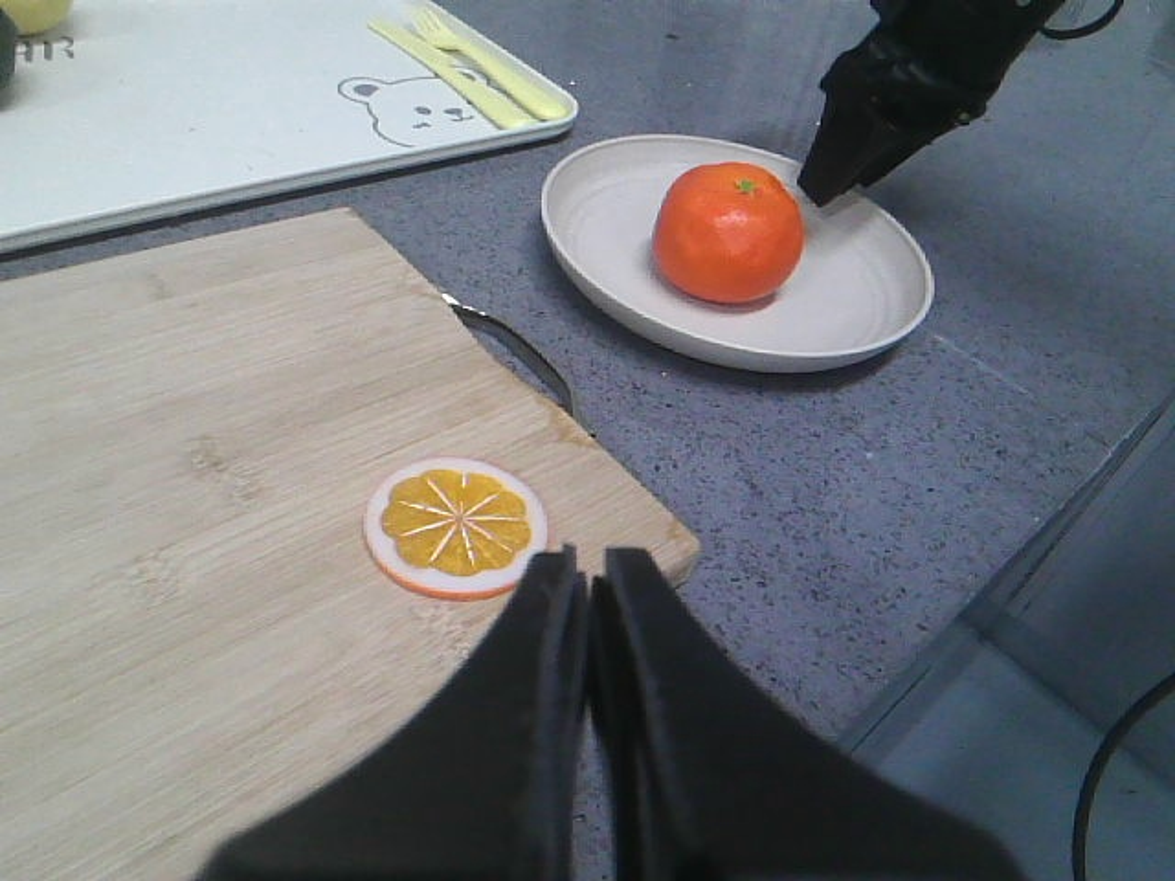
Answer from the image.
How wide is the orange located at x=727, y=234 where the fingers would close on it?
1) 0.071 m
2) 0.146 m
1) 0.071 m
